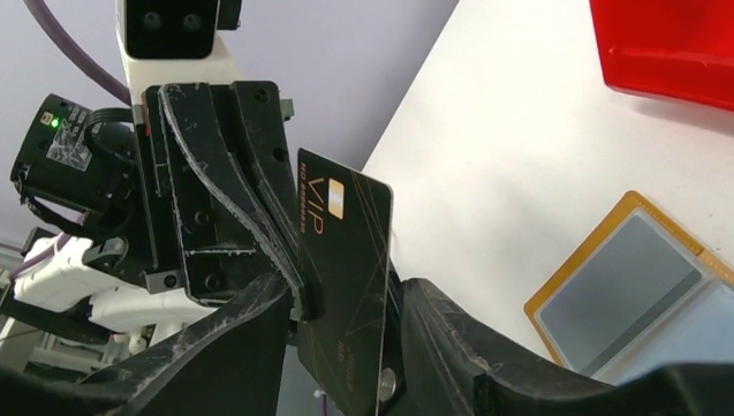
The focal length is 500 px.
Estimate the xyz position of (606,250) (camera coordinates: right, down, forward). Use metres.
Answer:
(0.144, 0.026, 0.303)

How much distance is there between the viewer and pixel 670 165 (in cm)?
28.8

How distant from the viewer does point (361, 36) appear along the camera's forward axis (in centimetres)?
66.2

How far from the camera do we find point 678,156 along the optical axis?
0.285 m

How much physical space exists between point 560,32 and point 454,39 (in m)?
0.186

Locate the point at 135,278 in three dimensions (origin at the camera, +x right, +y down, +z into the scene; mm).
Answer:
(-172, 52, 360)

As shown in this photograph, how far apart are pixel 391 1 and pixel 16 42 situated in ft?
1.507

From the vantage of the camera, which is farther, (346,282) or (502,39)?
(502,39)

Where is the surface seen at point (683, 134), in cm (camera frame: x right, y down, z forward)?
(18.0, -4.2, 28.7)

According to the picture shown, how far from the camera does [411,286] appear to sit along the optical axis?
131 mm

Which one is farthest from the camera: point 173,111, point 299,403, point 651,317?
point 299,403

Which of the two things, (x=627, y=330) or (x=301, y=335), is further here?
(x=627, y=330)

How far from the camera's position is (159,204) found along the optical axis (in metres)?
0.237

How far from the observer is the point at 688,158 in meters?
0.279

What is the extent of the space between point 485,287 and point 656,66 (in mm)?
191

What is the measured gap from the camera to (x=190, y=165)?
0.213 metres

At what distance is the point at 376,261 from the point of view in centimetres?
14.2

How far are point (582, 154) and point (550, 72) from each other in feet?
0.324

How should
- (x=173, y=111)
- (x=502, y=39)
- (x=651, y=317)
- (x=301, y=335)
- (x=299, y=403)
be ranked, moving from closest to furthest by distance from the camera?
1. (x=301, y=335)
2. (x=173, y=111)
3. (x=651, y=317)
4. (x=502, y=39)
5. (x=299, y=403)

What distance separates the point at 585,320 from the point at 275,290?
23.1 cm

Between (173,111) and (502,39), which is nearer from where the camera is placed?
(173,111)

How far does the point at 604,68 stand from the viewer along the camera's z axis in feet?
0.980

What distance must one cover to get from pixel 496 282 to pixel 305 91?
1.354ft
